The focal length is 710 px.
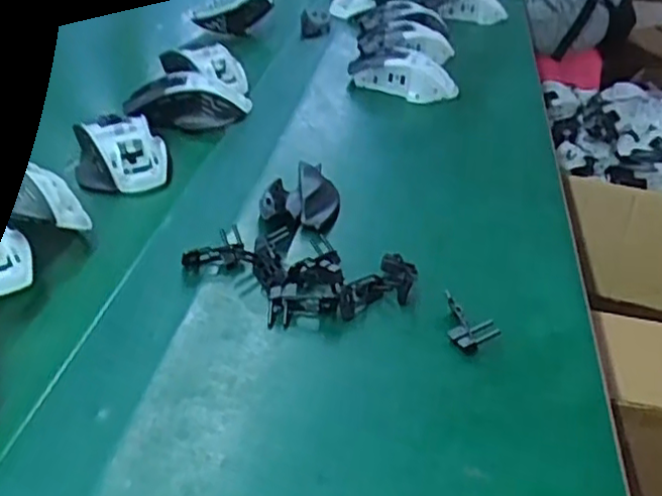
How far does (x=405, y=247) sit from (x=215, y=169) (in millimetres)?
182

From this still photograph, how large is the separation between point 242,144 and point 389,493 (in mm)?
362

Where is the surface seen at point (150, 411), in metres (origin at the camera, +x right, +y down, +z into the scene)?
(-0.092, 0.084, 0.361)

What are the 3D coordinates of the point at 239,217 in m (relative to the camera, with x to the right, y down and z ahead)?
(-0.065, -0.022, 0.504)

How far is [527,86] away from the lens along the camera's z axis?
0.679m

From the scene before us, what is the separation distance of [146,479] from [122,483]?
0.011 m

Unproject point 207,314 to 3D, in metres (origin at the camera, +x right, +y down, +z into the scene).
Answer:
(-0.074, 0.040, 0.425)

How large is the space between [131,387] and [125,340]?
38 mm

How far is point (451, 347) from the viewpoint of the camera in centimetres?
41.7

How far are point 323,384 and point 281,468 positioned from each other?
0.062 m

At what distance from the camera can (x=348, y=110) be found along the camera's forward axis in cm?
67.8

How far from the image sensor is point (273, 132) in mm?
626

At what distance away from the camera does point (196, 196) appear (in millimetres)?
531

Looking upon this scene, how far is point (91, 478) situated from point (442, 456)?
0.170 m

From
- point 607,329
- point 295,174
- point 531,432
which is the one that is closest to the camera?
point 531,432

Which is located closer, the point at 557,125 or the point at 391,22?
the point at 391,22

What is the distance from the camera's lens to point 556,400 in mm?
394

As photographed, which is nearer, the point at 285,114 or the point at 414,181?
the point at 414,181

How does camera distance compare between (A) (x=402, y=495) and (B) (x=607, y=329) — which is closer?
(A) (x=402, y=495)

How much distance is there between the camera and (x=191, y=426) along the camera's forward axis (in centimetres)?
35.6

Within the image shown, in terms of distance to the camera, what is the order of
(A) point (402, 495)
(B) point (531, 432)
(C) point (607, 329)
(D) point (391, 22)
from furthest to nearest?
(C) point (607, 329)
(D) point (391, 22)
(B) point (531, 432)
(A) point (402, 495)

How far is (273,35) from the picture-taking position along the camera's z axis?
2.687ft

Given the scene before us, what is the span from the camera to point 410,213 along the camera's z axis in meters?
0.546
